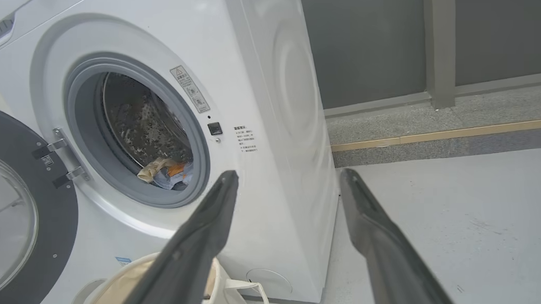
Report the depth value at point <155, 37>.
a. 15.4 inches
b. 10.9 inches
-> a
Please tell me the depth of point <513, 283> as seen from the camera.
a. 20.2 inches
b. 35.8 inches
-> a
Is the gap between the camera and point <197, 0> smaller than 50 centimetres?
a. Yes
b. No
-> a
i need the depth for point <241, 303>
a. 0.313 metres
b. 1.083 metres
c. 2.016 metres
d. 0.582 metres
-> d
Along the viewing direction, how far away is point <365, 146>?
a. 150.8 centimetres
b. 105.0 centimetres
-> b
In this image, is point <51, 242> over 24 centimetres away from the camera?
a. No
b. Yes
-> b
